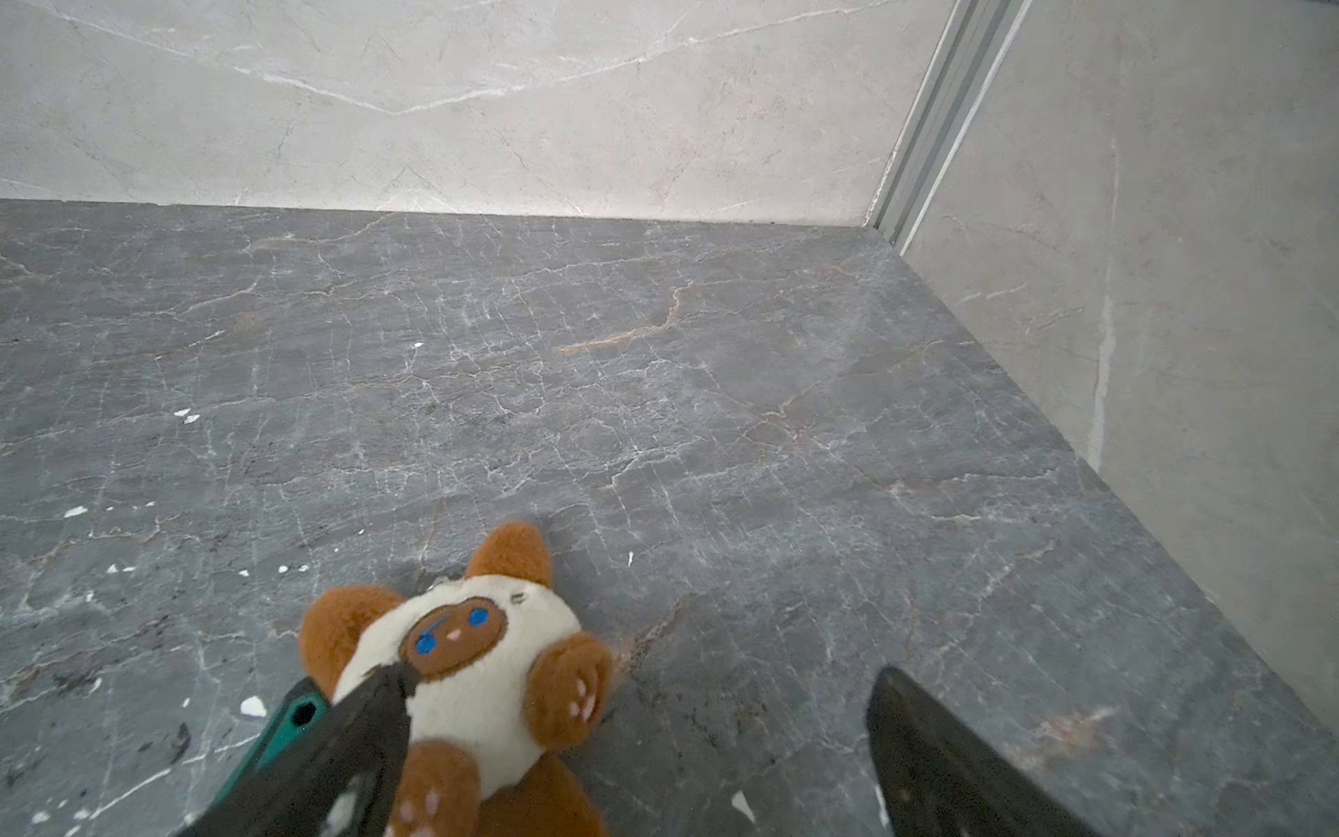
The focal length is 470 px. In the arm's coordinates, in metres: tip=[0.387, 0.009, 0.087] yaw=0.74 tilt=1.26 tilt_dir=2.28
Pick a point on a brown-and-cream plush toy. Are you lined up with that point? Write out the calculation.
Brown-and-cream plush toy: at (504, 704)
Where the gripper would land if lowered vertically: (635, 775)
Error right in the picture ≈ -0.038 m
Error up in the picture ≈ 0.007 m
Picture right, in the arm's axes = (cos(yaw), sin(yaw)) = (cos(0.74), sin(0.74)) = (0.738, 0.674)
Picture up, in the arm's axes = (-sin(yaw), cos(yaw)) = (-0.674, 0.738)
Move = error right × picture right + error up × picture up = -0.038 × (0.738, 0.674) + 0.007 × (-0.674, 0.738) = (-0.033, -0.020) m
Goal = tip + move = (0.387, 0.009) + (-0.033, -0.020) = (0.354, -0.011) m
Length of the move = √((-0.033)² + (-0.020)²) = 0.039 m
Lined up (within 0.02 m)? 0.039 ≥ 0.02, so no
